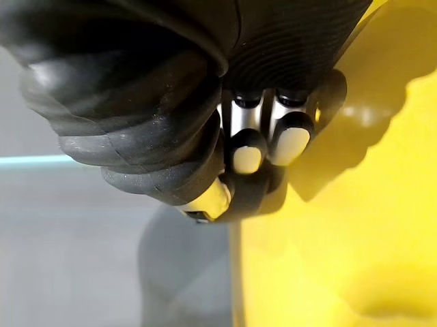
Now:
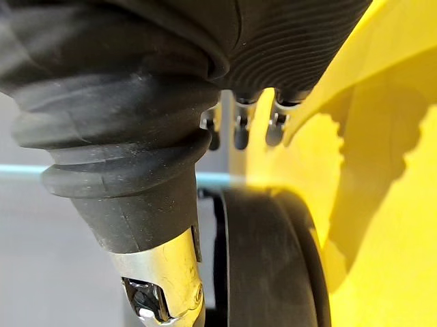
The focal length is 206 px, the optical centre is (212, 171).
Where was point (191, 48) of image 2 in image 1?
on the gripper
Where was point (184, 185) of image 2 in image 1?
on the gripper
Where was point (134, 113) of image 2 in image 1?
on the gripper
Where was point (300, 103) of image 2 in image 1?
on the gripper
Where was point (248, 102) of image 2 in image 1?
on the gripper
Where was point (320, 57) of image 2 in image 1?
on the gripper
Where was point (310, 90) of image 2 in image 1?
on the gripper
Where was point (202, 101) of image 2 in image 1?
on the gripper
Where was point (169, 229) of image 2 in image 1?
on the gripper
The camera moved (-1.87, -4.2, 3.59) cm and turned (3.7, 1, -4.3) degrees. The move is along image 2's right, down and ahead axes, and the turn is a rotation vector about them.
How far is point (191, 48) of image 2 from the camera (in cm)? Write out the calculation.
In image 1: it moves with the camera, so can't triangulate
Depth ≈ 5.5 cm
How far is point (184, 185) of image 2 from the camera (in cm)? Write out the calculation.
In image 1: it moves with the camera, so can't triangulate
Depth ≈ 7.6 cm
